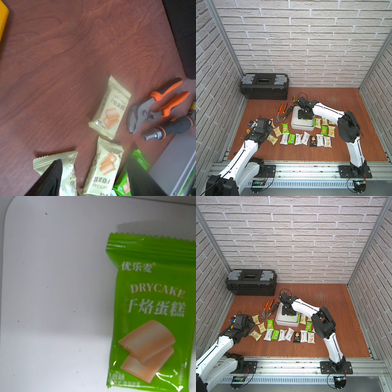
Query: Find the distance between the green cookie packet seen at (151, 316) and the camera. (in cm)
Result: 11.5 centimeters
Query: Give me the depth of the surface at (120, 327). (in cm)
Result: 11.9 centimeters
Query: what's the real distance the surface at (118, 379) to the green cookie packet seen at (151, 316)
(in cm)
Result: 3.9 centimeters
Query: Depth to the surface at (58, 230), please. (in cm)
Result: 13.7 centimeters
Query: how far away is the surface at (62, 319) from the camera in this shot
(in cm)
Result: 14.2 centimeters
